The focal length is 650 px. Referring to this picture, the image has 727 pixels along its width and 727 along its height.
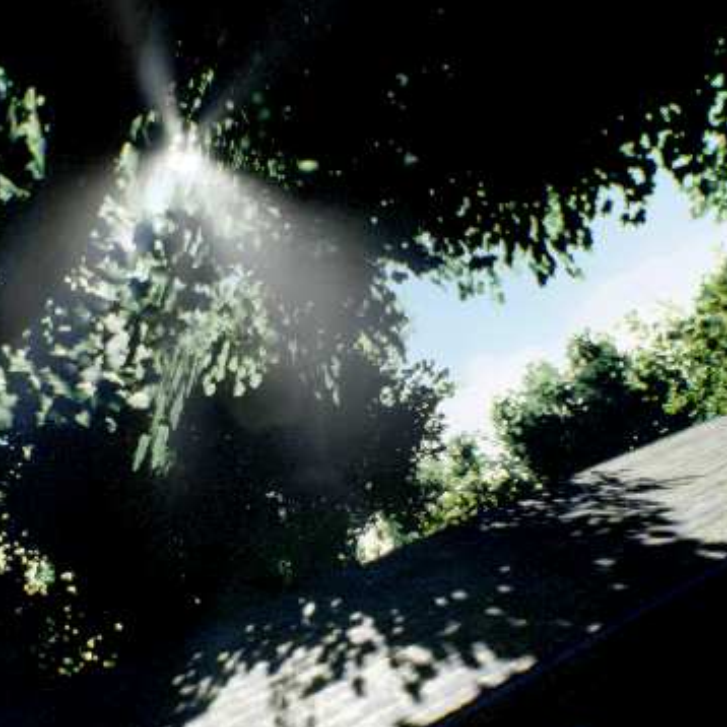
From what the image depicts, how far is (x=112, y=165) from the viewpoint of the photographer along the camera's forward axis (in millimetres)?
4398

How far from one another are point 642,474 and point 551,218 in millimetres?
5379

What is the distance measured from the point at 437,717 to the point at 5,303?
175 inches

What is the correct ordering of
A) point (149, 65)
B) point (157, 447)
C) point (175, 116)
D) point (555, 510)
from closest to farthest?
point (149, 65)
point (175, 116)
point (157, 447)
point (555, 510)

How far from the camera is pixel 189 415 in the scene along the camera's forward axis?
24.8 meters

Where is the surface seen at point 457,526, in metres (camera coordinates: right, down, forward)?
(1.90, 3.43, 13.47)

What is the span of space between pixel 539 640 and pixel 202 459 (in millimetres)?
20732

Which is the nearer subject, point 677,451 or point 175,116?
point 175,116

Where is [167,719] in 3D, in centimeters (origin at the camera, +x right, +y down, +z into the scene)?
(-217, 396, 657)

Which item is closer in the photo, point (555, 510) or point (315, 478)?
point (555, 510)

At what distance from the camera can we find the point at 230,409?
23763 mm

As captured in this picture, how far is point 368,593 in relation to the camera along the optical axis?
983 centimetres

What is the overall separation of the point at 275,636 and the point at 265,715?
290 centimetres

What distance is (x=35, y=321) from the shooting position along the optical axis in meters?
4.41

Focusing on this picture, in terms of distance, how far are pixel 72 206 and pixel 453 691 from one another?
4853mm

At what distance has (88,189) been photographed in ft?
13.8

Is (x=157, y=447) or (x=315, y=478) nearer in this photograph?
(x=157, y=447)

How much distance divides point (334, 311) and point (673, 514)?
6.18 m

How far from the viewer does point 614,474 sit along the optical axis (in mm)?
14382

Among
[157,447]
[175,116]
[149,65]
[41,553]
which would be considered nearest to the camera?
[149,65]

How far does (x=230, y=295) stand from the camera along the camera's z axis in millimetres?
14737

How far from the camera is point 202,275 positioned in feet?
20.6

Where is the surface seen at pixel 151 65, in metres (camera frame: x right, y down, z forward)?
(-1.41, -1.92, 4.39)
